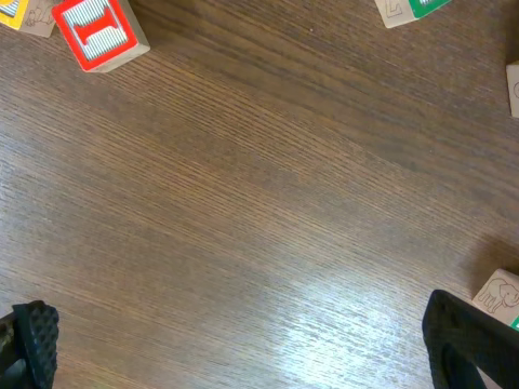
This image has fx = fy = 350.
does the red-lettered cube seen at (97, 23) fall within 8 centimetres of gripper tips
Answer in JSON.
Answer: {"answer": false}
